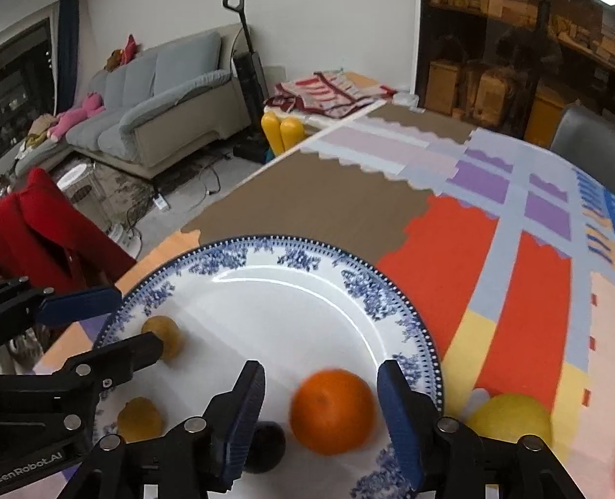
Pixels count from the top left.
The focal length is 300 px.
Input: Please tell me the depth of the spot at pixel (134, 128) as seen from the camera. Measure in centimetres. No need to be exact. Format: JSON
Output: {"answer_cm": 127}
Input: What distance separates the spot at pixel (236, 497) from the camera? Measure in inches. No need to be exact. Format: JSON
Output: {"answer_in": 4}
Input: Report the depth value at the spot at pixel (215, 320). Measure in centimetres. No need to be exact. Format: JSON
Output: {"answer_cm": 18}
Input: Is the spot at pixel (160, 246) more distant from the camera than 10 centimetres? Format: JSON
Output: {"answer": true}
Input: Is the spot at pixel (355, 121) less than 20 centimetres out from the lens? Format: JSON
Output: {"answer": false}
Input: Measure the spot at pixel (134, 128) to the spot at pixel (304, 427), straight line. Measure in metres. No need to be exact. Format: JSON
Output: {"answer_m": 1.62}
